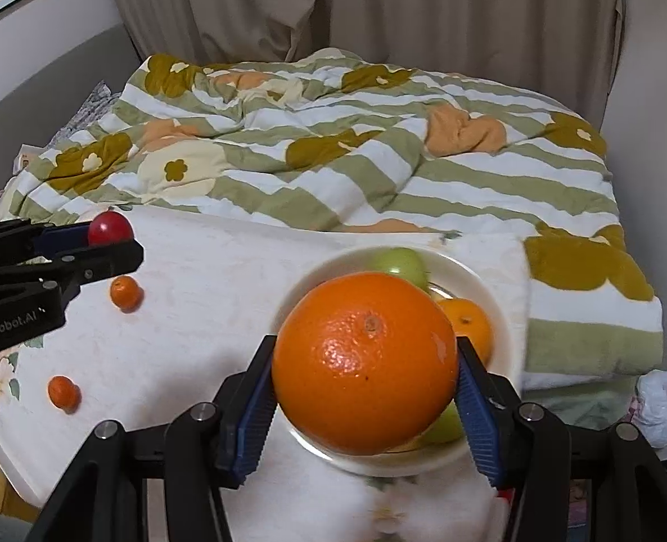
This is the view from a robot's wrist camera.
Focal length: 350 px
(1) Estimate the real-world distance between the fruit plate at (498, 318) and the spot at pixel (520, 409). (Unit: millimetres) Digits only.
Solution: 203
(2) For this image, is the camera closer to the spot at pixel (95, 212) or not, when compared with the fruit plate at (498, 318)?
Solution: Nope.
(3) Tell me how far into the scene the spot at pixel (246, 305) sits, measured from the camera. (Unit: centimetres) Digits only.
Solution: 32.9
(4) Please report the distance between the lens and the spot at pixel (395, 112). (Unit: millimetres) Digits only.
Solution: 852
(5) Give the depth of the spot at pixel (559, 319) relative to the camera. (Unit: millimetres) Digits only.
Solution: 386
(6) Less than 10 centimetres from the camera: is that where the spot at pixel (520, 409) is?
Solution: Yep.
